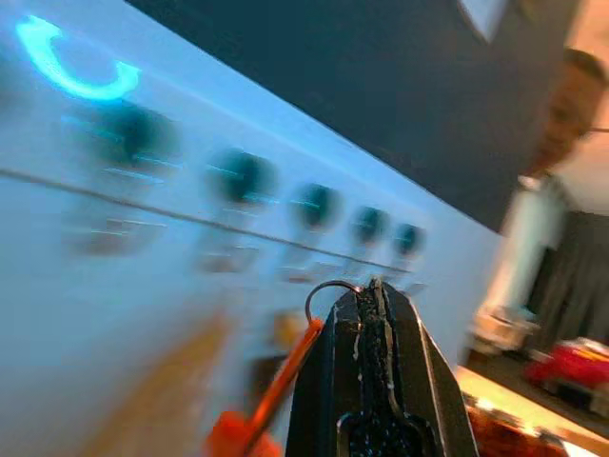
How much distance separates the camera from the spot at 463,434?
(A) 34 millimeters
(B) 64 millimeters
(C) 120 millimeters
(D) 225 millimeters
-> B
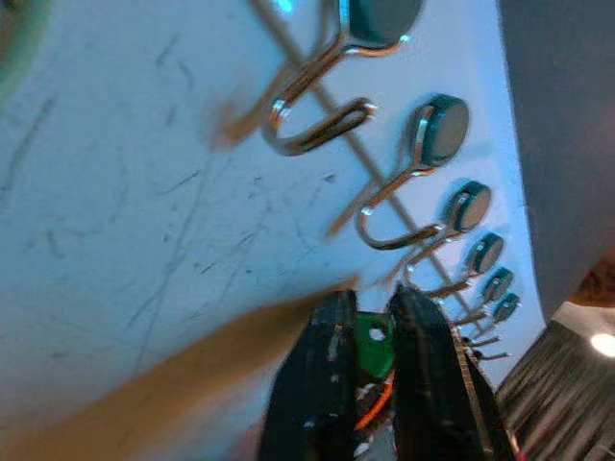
How much distance separates the camera from the small green key tag at 374,340?
(A) 47 millimeters
(B) 100 millimeters
-> B
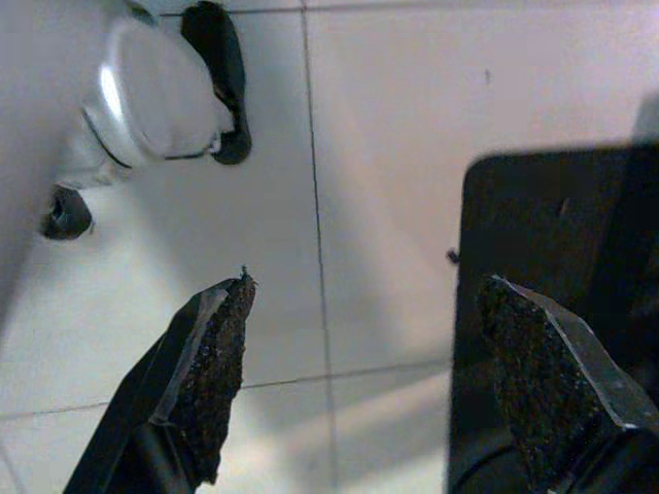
How much distance separates the camera from the spot at 620,465?
(A) 106 millimeters
(B) 41 millimeters
(C) 66 millimeters
(D) 26 millimeters
-> C
